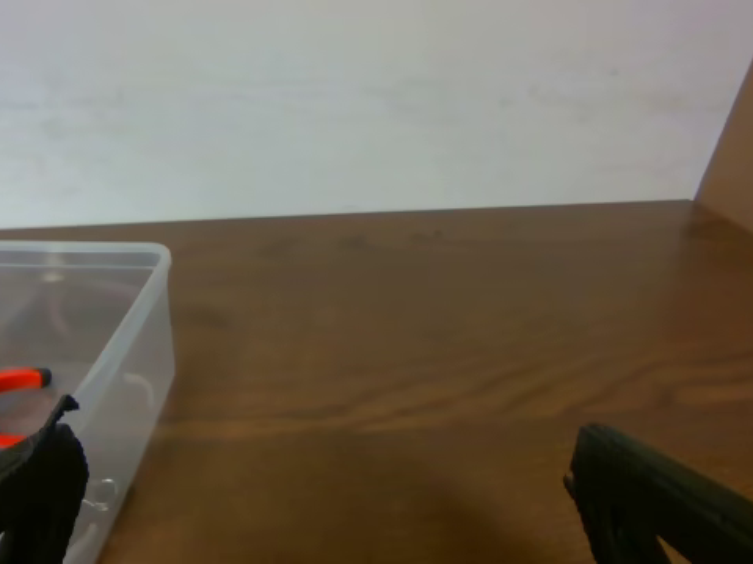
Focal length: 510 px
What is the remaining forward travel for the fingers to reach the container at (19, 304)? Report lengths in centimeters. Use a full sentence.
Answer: The along-axis distance from the fingertips to the container at (19, 304) works out to 26.1 cm.
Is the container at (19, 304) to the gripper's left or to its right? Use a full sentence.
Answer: To grasp the container at (19, 304), the jaws have to slide left.
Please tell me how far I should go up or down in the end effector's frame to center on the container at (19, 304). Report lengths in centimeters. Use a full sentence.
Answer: In gripper coordinates, the vertical correction needed to align with the container at (19, 304) is 10.2 cm down.
